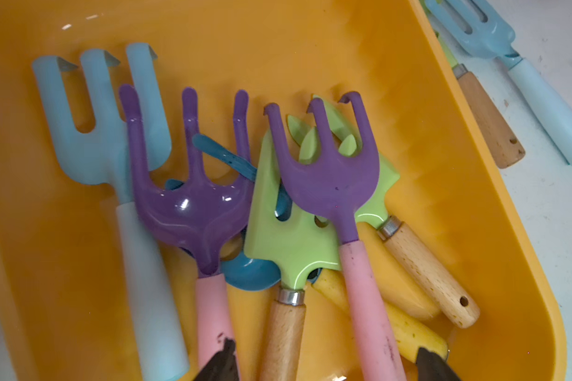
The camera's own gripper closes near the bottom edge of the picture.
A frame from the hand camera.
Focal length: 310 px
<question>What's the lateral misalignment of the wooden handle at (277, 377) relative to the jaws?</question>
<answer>Approximately 28 millimeters left.</answer>
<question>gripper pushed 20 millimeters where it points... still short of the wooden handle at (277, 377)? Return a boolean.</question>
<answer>True</answer>
